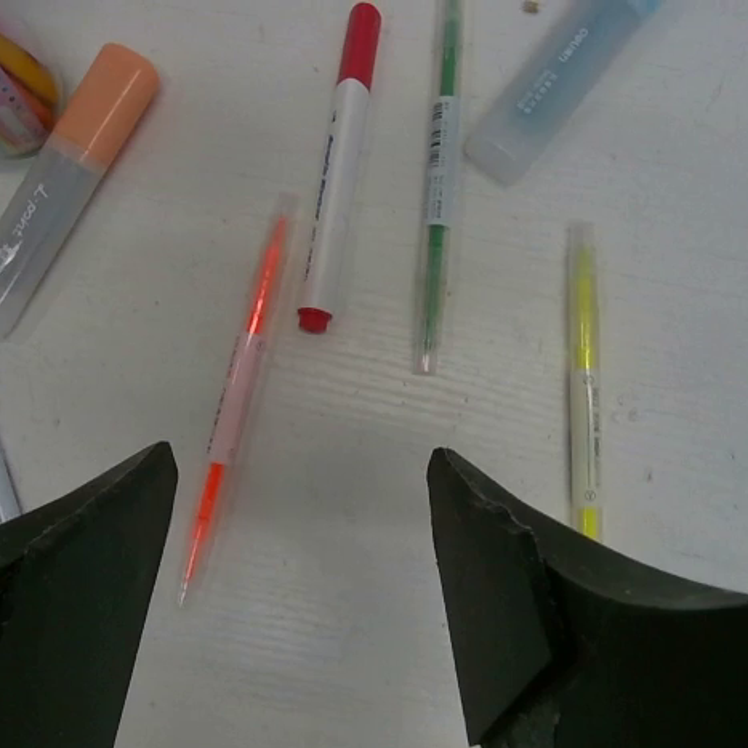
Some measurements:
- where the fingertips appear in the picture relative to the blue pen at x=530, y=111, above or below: below
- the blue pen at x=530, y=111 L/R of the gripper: right
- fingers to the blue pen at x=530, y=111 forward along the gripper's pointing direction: 139 millimeters
